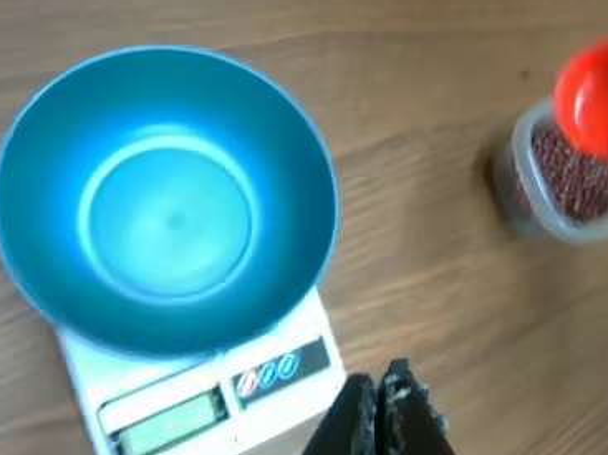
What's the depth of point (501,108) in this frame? Somewhere near 19.6 inches.
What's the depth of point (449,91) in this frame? Somewhere near 19.0 inches.
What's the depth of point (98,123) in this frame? Somewhere near 12.7 inches.
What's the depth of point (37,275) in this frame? Somewhere near 11.0 inches.
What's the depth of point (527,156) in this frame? Somewhere near 15.8 inches.
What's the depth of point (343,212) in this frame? Somewhere near 16.7 inches.
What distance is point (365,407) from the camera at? Close to 3.1 inches.
